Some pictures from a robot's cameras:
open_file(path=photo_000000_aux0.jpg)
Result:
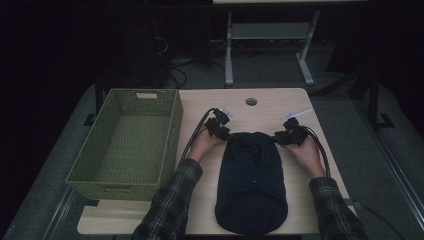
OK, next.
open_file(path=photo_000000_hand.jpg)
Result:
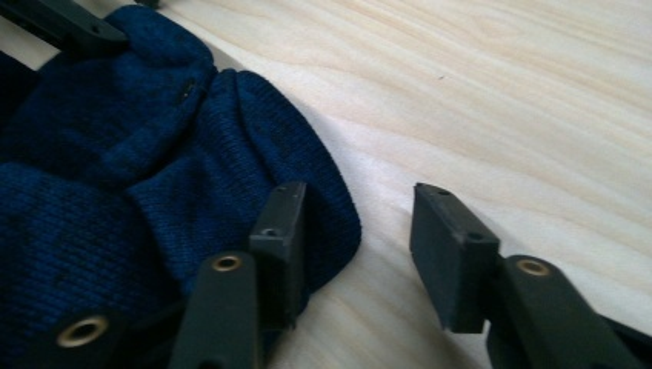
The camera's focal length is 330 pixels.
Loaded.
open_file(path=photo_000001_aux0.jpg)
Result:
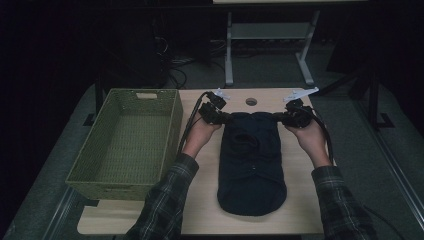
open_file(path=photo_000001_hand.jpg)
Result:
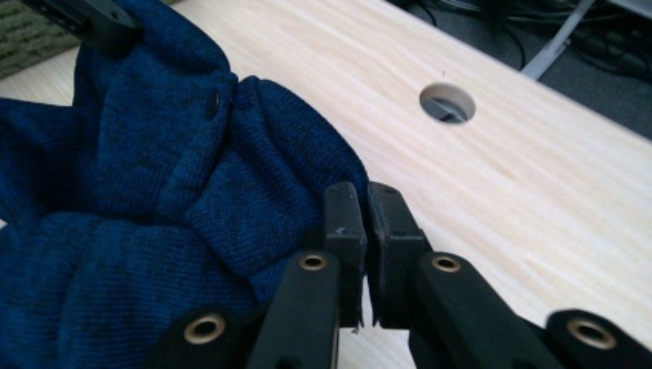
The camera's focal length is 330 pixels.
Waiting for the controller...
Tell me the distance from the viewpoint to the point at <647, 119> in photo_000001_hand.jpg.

52.1 in

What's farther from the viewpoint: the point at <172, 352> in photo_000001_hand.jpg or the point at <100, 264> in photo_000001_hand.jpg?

the point at <100, 264> in photo_000001_hand.jpg

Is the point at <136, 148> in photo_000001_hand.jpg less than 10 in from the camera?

yes

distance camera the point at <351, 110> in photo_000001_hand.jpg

11.3 in

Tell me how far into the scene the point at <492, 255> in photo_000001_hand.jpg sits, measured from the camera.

8.9 in

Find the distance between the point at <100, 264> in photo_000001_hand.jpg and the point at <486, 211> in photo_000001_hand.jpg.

9.2 in

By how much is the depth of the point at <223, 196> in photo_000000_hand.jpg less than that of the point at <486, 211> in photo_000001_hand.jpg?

5.8 in

